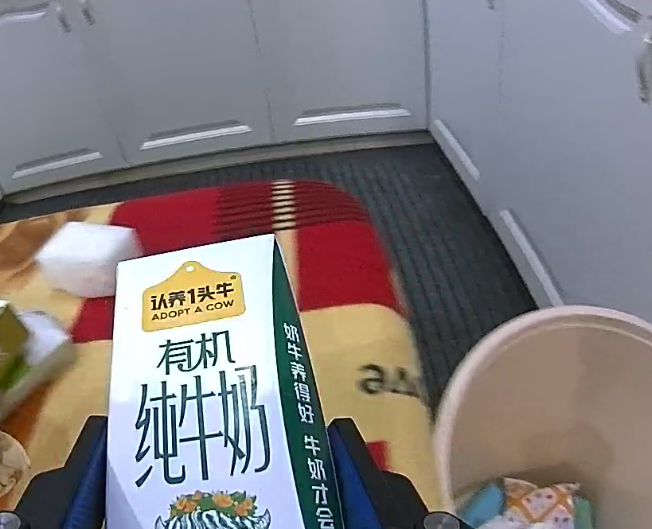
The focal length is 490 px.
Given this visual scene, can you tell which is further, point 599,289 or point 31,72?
point 31,72

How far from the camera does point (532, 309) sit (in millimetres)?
943

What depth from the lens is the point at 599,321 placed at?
0.351 m

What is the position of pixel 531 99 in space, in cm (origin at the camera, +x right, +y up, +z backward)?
(37.8, 29.3, -79.1)

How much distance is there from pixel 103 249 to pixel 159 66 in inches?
44.04

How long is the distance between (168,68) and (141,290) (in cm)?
128.2

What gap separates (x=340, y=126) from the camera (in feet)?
4.629

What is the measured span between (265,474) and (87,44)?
1.367 meters

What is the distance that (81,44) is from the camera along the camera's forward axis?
1121 millimetres

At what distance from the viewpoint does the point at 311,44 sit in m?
1.239

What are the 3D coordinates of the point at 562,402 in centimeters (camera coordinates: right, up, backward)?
(22.1, -11.6, -39.8)

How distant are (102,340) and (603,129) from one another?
0.667 metres

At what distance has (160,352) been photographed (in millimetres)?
110

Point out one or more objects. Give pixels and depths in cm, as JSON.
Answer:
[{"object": "milk carton", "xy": [224, 458], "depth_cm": 9.2}, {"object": "white bin", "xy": [606, 379], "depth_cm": 37.0}]

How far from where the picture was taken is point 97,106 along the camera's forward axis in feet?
4.113

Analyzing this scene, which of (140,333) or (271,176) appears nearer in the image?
(140,333)

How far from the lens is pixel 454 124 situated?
1225 mm

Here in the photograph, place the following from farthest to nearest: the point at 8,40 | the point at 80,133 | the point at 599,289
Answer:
the point at 80,133 → the point at 8,40 → the point at 599,289
